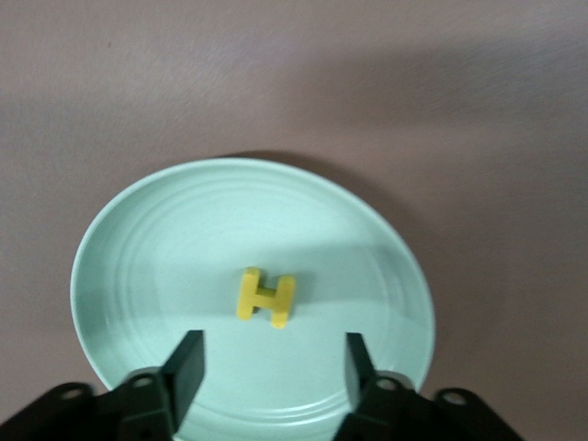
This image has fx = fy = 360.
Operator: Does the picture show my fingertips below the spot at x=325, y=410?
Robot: no
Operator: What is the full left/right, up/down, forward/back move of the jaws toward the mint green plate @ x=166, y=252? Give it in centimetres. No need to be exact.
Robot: left: 6 / up: 4 / forward: 4
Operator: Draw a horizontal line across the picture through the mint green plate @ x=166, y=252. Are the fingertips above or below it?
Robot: below
